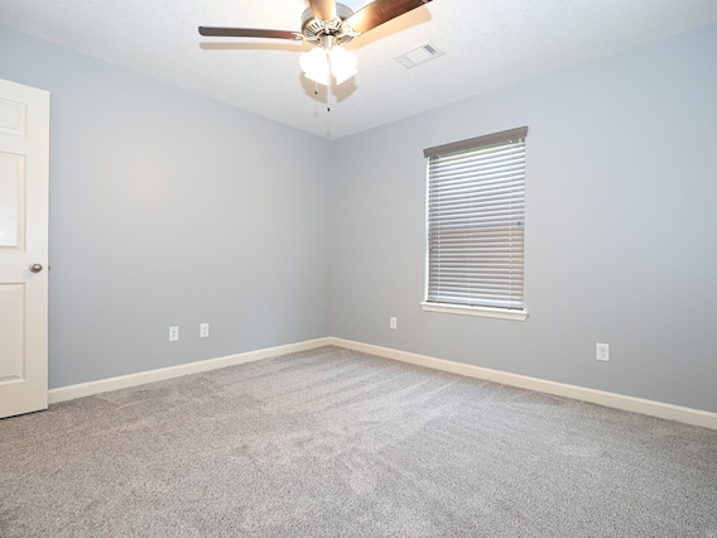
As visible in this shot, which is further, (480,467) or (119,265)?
(119,265)

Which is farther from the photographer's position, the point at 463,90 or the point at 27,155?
the point at 463,90

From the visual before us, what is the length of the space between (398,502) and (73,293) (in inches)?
100

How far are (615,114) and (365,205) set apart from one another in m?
2.28

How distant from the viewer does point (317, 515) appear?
4.87ft

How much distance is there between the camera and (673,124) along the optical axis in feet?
8.30

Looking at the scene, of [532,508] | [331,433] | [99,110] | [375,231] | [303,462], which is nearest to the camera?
[532,508]

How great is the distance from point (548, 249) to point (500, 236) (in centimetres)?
39

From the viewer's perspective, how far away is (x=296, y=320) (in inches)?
164

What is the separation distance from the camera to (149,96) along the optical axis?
118 inches

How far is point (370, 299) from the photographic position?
415 centimetres

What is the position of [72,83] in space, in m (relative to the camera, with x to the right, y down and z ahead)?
(-2.01, -1.30, 2.61)

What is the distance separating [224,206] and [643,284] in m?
3.33

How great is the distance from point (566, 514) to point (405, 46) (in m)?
2.76

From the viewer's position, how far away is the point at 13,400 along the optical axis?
2.29 metres

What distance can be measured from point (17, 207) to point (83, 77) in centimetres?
106

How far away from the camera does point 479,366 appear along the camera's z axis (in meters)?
3.37

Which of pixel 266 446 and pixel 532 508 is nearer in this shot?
pixel 532 508

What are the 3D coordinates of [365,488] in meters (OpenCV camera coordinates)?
(0.03, 0.96, 1.68)

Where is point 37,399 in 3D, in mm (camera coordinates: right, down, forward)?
(-2066, 839, 2378)

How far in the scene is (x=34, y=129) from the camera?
2338mm

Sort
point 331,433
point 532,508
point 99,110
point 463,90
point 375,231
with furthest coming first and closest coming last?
point 375,231 → point 463,90 → point 99,110 → point 331,433 → point 532,508

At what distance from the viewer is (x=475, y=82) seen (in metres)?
3.14
